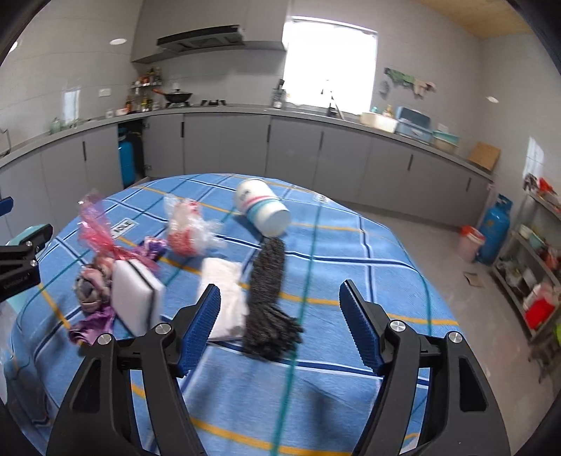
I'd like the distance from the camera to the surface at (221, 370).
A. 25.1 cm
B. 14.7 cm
B
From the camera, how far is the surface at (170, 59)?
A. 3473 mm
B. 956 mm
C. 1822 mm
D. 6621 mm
C
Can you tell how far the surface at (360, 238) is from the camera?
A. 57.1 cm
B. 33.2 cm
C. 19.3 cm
B
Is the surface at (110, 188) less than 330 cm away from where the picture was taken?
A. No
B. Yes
B
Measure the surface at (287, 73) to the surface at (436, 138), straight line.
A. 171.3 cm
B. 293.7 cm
A
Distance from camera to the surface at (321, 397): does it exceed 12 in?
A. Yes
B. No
B
